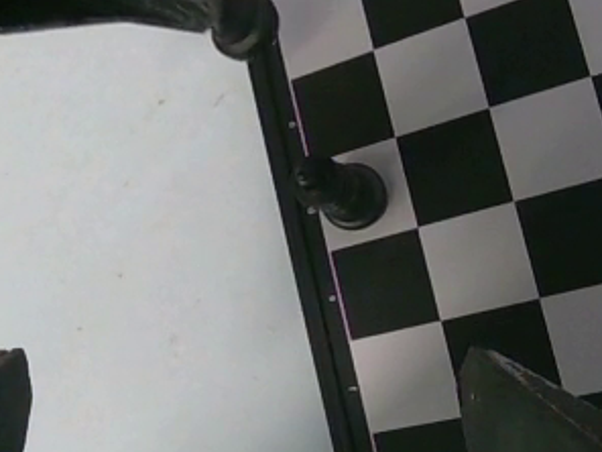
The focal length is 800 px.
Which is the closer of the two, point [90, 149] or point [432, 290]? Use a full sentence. Of point [90, 149] and point [432, 290], the shallower in depth is point [432, 290].
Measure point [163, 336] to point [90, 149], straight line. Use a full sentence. The real-world distance between point [163, 336] and point [90, 149] is approximately 0.096 metres.
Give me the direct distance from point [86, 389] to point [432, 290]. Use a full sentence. Taking depth into account, point [86, 389] and point [432, 290] are 0.171 metres apart.
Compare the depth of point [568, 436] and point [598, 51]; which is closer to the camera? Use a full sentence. Of the two, point [568, 436] and point [598, 51], the one nearest the camera is point [568, 436].
